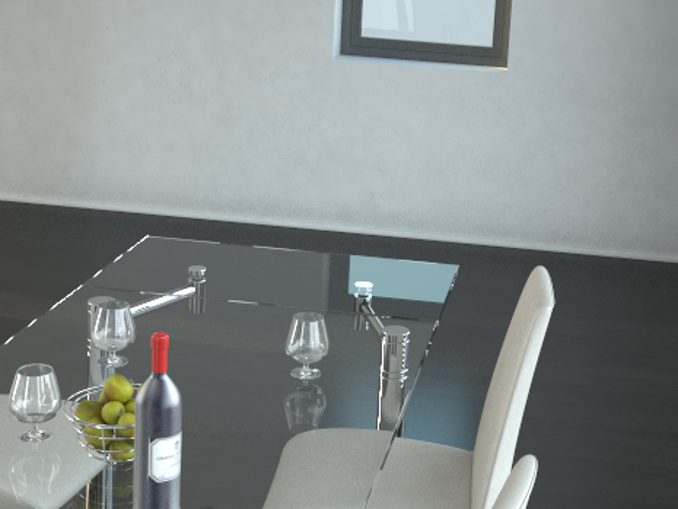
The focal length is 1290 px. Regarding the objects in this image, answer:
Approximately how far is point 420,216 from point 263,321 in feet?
11.7

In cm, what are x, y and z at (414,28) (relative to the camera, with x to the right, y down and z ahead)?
(39, -118, 669)

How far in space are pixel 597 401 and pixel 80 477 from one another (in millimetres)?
2714

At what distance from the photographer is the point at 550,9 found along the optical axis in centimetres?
631

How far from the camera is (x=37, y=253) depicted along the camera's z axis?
246 inches

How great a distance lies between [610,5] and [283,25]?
1.67m

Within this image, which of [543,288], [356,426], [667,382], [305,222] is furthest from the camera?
[305,222]

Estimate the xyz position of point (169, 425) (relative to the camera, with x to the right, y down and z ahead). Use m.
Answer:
(-0.28, 0.28, 2.20)

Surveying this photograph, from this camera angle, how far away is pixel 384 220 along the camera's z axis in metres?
6.78

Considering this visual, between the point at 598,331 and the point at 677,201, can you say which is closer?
the point at 598,331

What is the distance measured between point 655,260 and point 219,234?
7.31 ft

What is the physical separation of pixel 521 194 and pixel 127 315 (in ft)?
13.0

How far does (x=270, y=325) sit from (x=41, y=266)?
3079 millimetres

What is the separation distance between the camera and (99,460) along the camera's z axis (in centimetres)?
243

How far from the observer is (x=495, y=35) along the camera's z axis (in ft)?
21.7

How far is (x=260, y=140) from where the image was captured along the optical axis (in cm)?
680

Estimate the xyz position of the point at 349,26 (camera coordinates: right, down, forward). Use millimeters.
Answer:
(52, -1194, 6743)

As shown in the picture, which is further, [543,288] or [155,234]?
[155,234]

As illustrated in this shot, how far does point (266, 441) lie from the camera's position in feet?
8.47

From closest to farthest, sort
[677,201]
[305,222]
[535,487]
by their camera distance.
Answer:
1. [535,487]
2. [677,201]
3. [305,222]

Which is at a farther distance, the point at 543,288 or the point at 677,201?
the point at 677,201

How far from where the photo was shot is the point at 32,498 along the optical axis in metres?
2.34

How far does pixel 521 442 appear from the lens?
4378 millimetres
